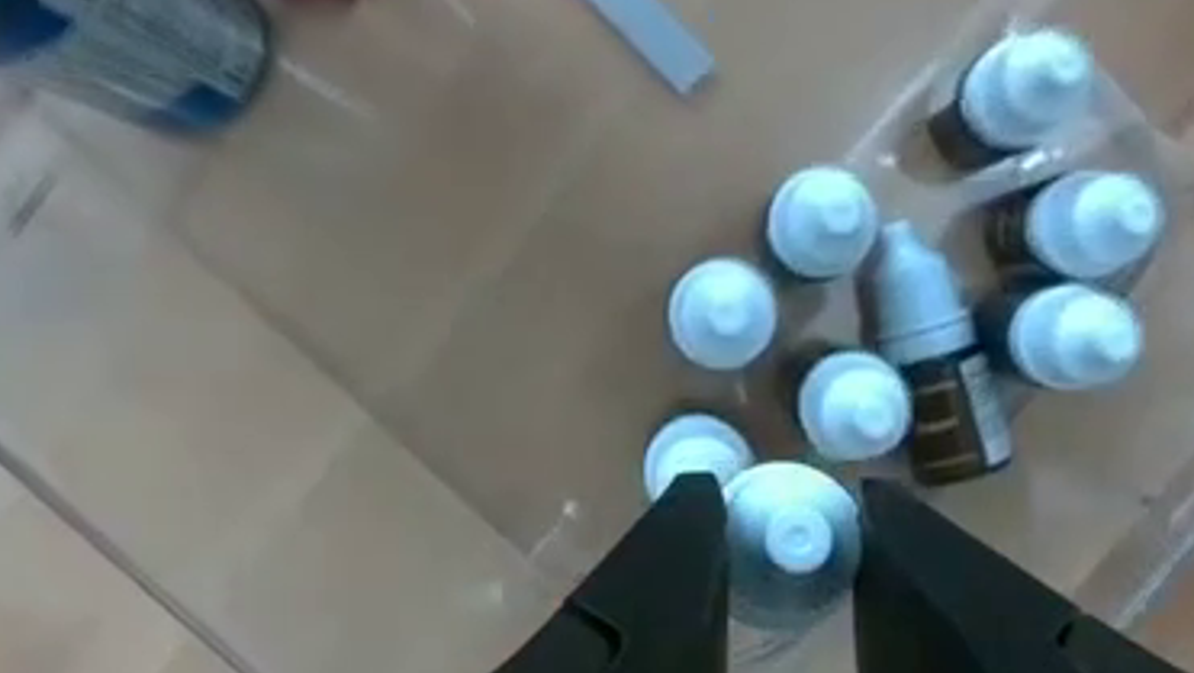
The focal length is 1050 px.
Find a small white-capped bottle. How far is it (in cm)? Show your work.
Position in the image: (1063, 333)
Edges: (1062, 284), (1062, 388)
Apparent size = 388 - 284 = 104 px
True size: about 1.7 cm
Depth = focal length * true size / apparent size = 1050 * 1.7 / 104 = 17.2 cm
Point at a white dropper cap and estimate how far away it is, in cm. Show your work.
Position in the image: (719, 313)
Edges: (722, 259), (722, 368)
Apparent size = 368 - 259 = 109 px
True size: about 1.8 cm
Depth = focal length * true size / apparent size = 1050 * 1.8 / 109 = 17.3 cm
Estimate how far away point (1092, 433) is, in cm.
21.0
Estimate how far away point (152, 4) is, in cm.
15.6
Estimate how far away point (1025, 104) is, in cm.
16.4
